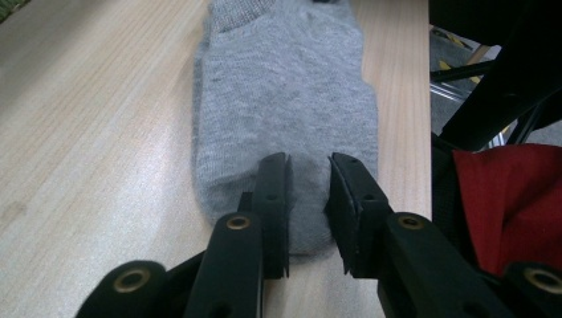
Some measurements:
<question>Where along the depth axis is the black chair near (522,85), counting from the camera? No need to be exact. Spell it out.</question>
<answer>twelve inches</answer>
